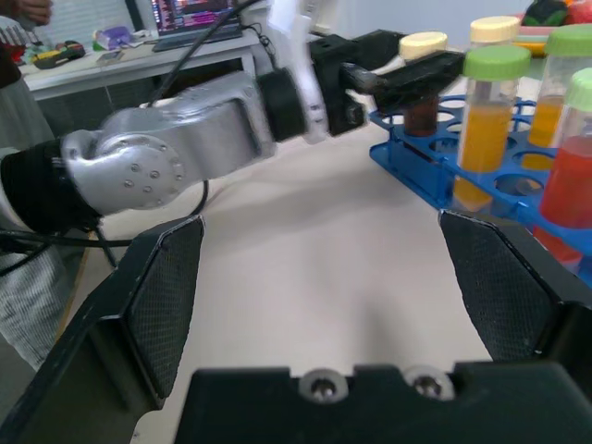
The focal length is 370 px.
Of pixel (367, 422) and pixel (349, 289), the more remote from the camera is pixel (349, 289).
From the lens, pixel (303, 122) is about 0.234 m away.
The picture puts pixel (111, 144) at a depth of 0.208 m.
